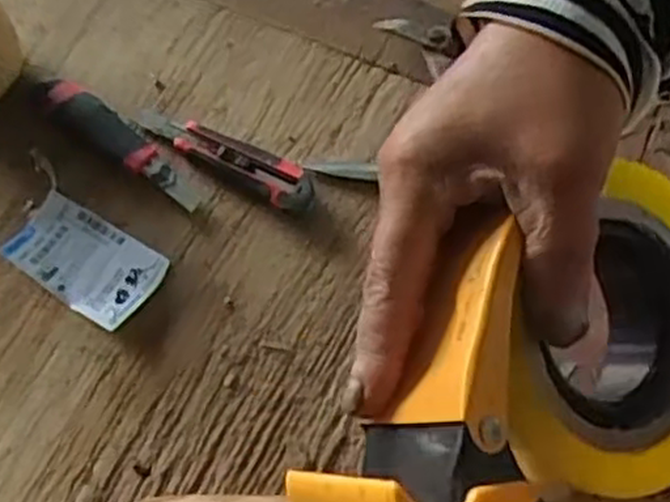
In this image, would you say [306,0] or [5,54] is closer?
[5,54]

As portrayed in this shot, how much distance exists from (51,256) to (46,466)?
16.7 cm

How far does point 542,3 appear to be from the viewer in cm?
27.0

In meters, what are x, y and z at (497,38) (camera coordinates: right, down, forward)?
(0.052, -0.068, 0.271)

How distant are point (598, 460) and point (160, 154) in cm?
49.9

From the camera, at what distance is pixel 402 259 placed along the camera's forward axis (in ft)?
0.883

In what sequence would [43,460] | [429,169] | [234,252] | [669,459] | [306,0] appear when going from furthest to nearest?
[306,0], [234,252], [43,460], [669,459], [429,169]

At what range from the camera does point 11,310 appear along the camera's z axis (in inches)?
25.63

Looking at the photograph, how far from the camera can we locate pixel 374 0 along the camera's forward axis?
0.774 m

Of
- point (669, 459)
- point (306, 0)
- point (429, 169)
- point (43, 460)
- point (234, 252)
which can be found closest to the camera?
point (429, 169)

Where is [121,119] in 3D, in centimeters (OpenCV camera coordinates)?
(-18.5, -11.4, 71.0)

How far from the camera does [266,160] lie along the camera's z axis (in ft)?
2.275

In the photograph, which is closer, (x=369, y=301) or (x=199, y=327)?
(x=369, y=301)

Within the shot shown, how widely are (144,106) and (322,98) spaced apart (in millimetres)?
156

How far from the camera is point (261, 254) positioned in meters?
0.672

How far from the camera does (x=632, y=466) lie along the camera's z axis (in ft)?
0.947

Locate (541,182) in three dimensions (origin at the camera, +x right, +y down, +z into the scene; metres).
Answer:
(0.062, -0.021, 0.255)

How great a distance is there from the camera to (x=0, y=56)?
681 millimetres

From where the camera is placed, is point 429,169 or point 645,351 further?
point 645,351

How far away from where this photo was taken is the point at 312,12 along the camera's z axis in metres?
0.757

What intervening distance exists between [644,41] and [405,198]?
0.089 m

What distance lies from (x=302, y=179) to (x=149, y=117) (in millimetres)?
149

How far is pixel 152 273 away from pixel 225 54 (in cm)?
21.4
